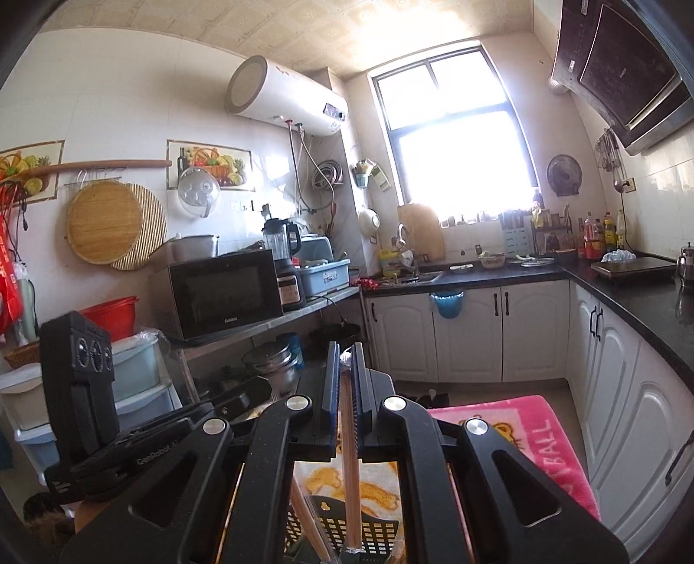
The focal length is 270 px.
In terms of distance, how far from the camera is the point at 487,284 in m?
1.267

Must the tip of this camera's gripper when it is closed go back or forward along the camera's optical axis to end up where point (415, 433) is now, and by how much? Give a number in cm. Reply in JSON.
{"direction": "back", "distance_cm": 6.3}

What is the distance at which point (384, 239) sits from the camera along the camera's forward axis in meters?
2.106

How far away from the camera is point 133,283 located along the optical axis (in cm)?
87.3

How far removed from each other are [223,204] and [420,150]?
1.591 m

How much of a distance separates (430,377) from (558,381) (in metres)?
0.831

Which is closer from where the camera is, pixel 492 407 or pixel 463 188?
pixel 492 407

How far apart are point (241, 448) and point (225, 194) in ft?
4.986

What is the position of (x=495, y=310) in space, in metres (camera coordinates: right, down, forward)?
(0.813, 0.133, 1.260)

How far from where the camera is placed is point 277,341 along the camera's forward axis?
1282 mm

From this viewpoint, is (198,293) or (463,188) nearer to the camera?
(198,293)

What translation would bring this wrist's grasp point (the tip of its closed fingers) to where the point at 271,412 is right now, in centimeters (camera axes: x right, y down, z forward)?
(-2.3, 0.2, -5.6)

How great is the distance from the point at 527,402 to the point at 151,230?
1481 mm

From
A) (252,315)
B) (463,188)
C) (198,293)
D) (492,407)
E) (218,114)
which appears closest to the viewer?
(492,407)

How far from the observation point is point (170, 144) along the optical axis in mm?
1015

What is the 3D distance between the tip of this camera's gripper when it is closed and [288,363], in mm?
1051

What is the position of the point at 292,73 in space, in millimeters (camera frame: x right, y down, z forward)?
(-317, -1294, 1226)

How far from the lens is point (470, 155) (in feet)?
5.661

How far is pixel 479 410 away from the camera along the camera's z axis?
0.536 metres

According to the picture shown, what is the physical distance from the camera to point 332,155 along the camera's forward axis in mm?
1881

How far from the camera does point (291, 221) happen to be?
1.238m

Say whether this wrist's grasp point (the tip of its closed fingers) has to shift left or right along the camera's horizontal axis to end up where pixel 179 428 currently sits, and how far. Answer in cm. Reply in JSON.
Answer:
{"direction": "left", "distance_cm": 8.1}

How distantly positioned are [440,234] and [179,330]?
1.784 metres

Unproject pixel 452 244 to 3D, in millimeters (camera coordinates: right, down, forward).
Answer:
(809, -308, 1872)

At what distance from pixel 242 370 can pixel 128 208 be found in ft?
3.061

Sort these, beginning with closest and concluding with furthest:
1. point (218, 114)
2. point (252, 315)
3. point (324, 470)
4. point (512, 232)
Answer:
1. point (324, 470)
2. point (252, 315)
3. point (218, 114)
4. point (512, 232)
